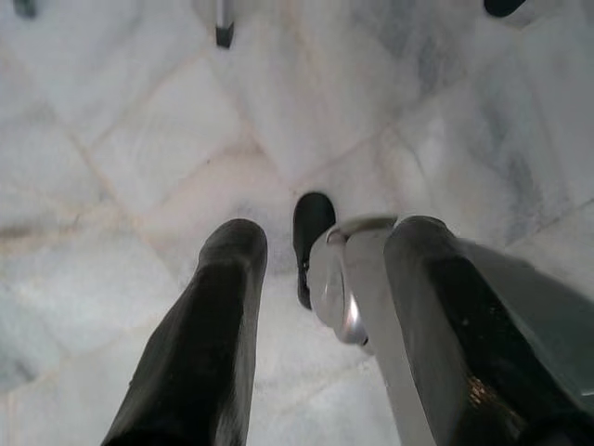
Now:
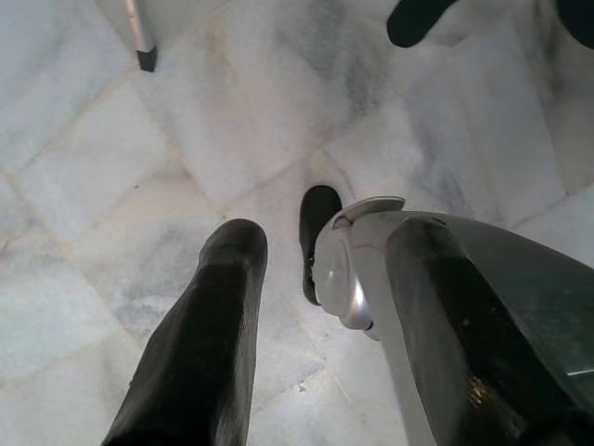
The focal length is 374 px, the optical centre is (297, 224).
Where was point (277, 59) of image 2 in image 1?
[351, 37]
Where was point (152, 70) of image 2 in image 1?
[228, 46]
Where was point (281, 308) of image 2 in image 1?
hidden
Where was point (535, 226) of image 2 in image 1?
out of view
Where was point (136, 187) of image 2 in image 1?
[208, 161]
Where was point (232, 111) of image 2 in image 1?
[305, 88]
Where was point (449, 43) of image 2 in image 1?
[519, 24]
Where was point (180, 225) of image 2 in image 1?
[251, 200]
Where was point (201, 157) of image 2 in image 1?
[274, 133]
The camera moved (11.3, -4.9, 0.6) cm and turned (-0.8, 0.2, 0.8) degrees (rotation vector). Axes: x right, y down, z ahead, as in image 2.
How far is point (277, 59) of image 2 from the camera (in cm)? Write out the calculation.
Match in image 1: (351, 37)
Lens distortion: small
Corrected for the turn = (351, 37) rotated by (0.8, -0.2, -0.8) degrees = (347, 30)
Shift in x = 347 - 277 = 70 px
Pixels from centre = 347 - 297 = 50 px
Depth = (focal length * move right - pixels from centre * move ahead) / shift = (374 * 11.3 - 50 * 0.6) / 70 = (4226.2 - 30) / 70 = 4196.2 / 70 = 59.9 cm
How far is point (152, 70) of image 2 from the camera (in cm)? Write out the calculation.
Match in image 1: (228, 46)
Lens distortion: small
Corrected for the turn = (228, 46) rotated by (0.8, -0.2, -0.8) degrees = (224, 40)
Shift in x = 224 - 152 = 72 px
Pixels from centre = 224 - 297 = -73 px
Depth = (focal length * move right - pixels from centre * move ahead) / shift = (374 * 11.3 - (-73) * 0.6) / 72 = (4226.2 - (-43.8)) / 72 = 4270 / 72 = 59.3 cm
